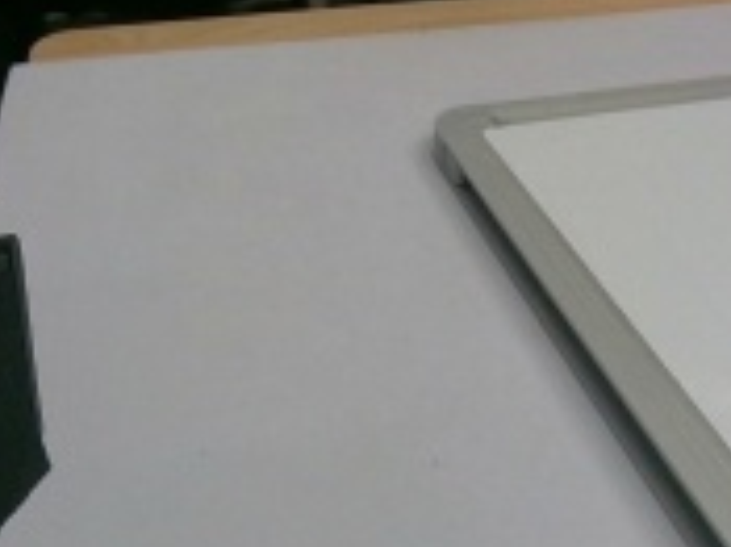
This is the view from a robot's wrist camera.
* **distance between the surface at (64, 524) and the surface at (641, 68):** 321 mm
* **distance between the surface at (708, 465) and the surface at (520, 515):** 45 mm
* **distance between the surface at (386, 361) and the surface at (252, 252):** 69 mm
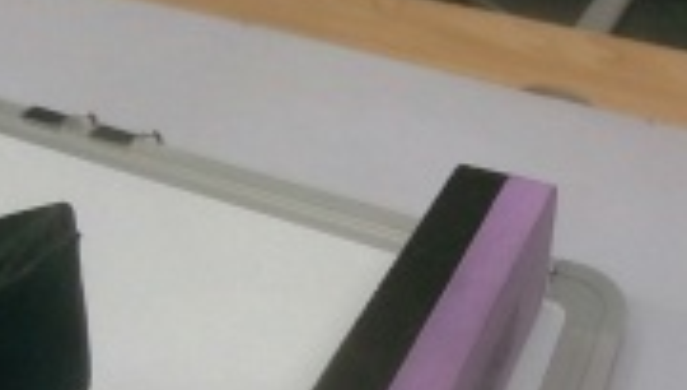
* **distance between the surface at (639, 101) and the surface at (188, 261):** 230 mm
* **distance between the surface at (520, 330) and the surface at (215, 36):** 239 mm
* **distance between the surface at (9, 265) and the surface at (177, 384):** 172 mm
